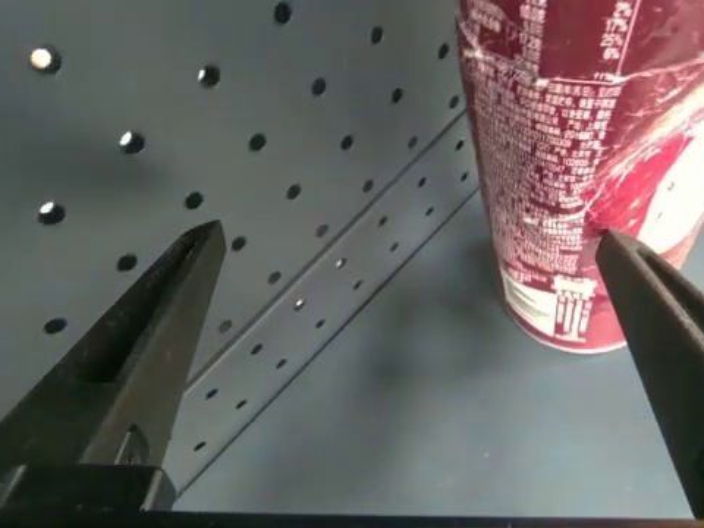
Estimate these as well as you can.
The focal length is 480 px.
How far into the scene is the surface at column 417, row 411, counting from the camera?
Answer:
7.8 inches
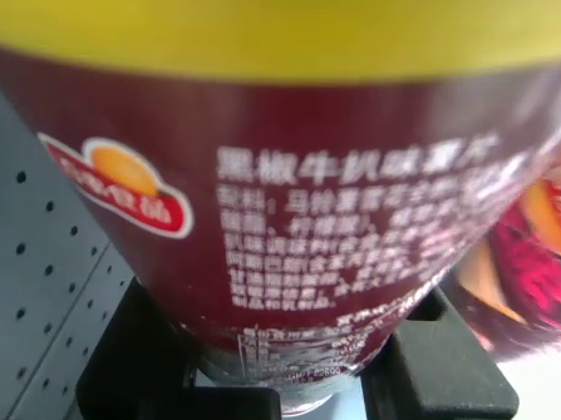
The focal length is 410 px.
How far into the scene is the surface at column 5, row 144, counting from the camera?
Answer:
6.2 inches
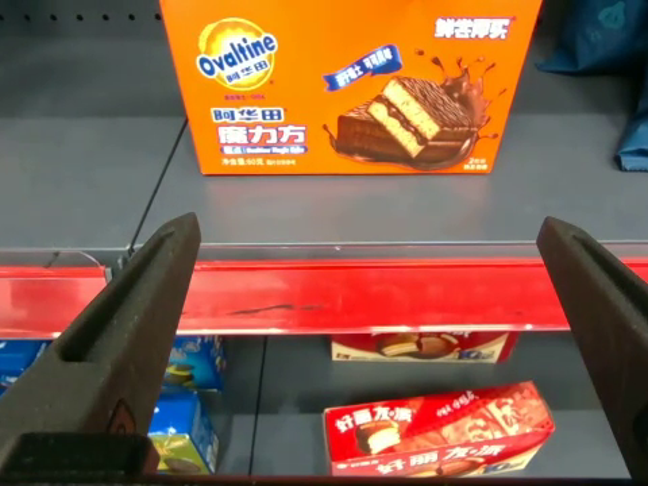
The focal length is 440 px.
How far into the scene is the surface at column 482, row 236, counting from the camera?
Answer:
10.4 inches
